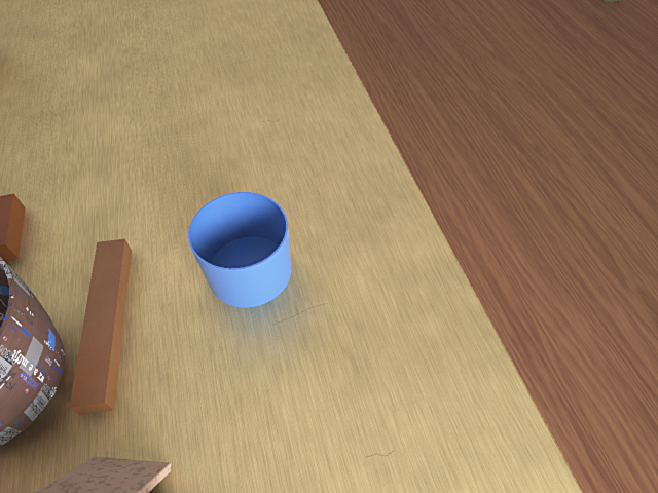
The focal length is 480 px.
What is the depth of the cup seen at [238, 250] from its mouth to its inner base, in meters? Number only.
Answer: 0.047
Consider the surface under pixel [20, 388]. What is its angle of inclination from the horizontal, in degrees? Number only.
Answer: 85
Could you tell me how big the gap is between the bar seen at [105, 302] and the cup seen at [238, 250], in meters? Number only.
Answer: 0.056
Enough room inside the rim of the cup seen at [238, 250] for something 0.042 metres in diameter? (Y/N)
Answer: Y
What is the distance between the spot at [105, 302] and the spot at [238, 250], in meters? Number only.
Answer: 0.096
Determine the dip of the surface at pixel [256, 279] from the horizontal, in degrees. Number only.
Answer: 88
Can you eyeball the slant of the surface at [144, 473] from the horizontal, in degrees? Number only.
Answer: 60
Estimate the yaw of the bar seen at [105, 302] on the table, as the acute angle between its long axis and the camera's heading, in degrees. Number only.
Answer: 8
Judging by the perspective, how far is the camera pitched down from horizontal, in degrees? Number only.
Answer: 54
